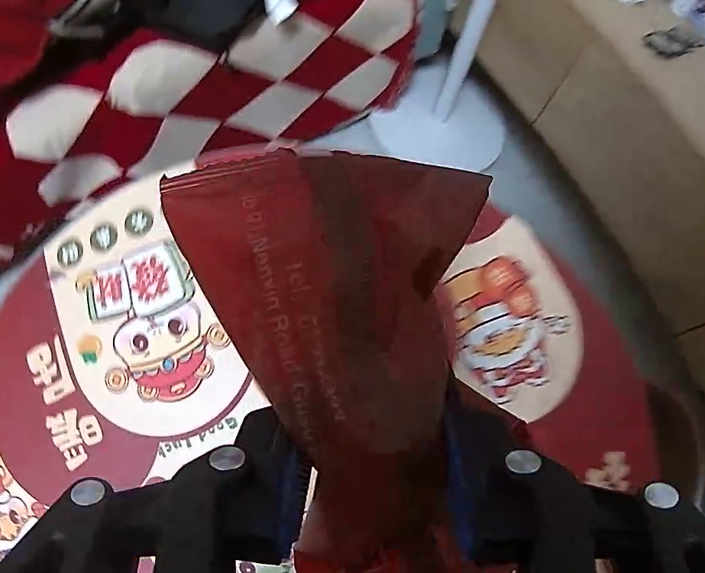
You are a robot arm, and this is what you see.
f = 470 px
How far is the round red table at <17, 400> from me, looking through this camera? In inches, please. Leave out the unit. 11.3
How far is the spot at <328, 6> from me, looking through this camera? In inches, please. Leave out the unit. 23.8
How far is the spot at <413, 279> from me, looking through this camera? In inches, please. Leave out the unit. 3.6
How far is the spot at <654, 189> from me, looking through this camera? In inches, please. Leave out the unit. 22.2
